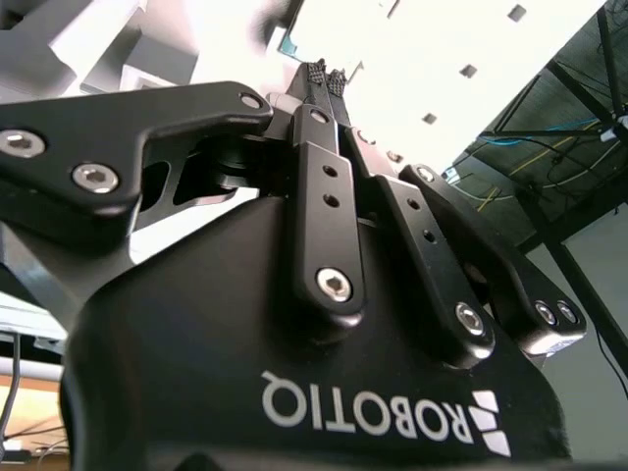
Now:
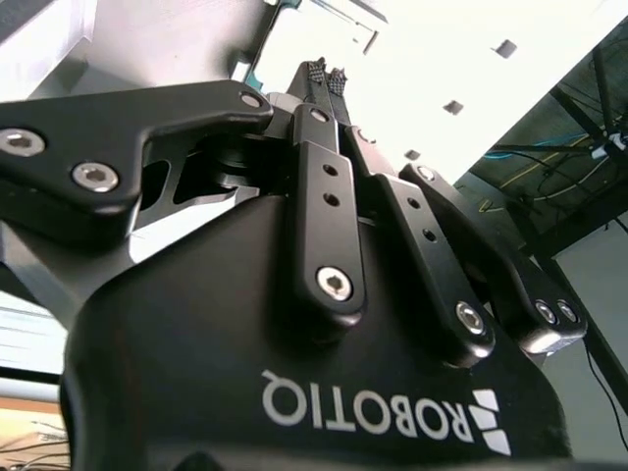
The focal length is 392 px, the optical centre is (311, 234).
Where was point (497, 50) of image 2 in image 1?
[508, 15]
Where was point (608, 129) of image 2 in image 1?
[617, 111]
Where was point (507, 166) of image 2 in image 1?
[516, 153]
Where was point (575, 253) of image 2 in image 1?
[585, 238]
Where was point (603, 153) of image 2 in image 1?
[613, 136]
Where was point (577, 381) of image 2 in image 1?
[587, 363]
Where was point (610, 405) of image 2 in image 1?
[621, 386]
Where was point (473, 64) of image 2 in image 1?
[486, 27]
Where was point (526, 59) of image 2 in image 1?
[535, 21]
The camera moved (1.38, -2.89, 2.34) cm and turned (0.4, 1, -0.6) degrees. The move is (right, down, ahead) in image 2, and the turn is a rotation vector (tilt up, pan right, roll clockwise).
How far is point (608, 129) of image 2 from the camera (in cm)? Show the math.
Match in image 1: (617, 111)
Lens distortion: small
Corrected for the turn = (617, 111) rotated by (-0.4, -1, 0.6) degrees = (607, 119)
Disparity in y = 119 - 129 = -10 px
Pixels from centre = 119 - 234 = -115 px
Depth = (focal length · move down - pixels from centre · move ahead) / disparity = (392 · (-2.89) - (-115) · 2.34) / (-10) = (-1132.88 - (-269.1)) / (-10) = -863.78 / (-10) = 86.4 cm
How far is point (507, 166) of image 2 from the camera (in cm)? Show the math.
Match in image 1: (516, 153)
Lens distortion: small
Corrected for the turn = (516, 153) rotated by (-0.4, -1, 0.6) degrees = (508, 159)
Disparity in y = 159 - 166 = -7 px, too small to triangulate
Depth ≈ 125.3 cm
